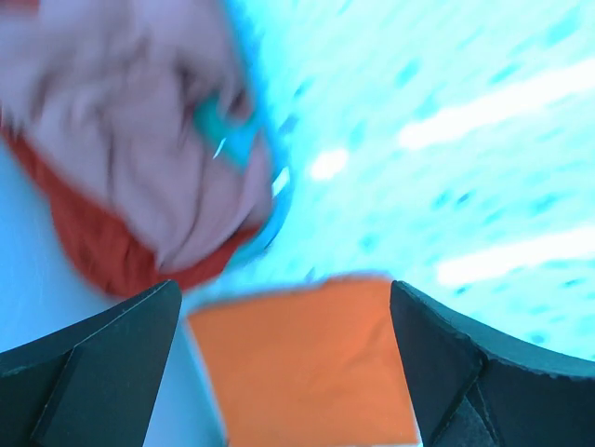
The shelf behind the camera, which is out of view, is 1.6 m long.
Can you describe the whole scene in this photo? Two dark gripper fingers reach in from the bottom corners, with a flat orange piece that looks like cloth between them. At the upper left is a crumpled greyish-purple fabric with a red edge beneath it. The right side is a bright light-blue surface with darker blue spots and glaring white streaks.
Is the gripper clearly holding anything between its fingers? No, its fingers are open and don't clearly grip anything.
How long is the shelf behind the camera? 1.6 m
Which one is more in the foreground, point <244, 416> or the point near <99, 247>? point near <99, 247>
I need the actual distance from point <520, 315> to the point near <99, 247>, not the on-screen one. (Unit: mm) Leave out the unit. 435
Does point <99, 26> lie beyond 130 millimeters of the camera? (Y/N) Y
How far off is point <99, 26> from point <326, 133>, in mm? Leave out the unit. 228
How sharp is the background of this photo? Blurry and out of focus
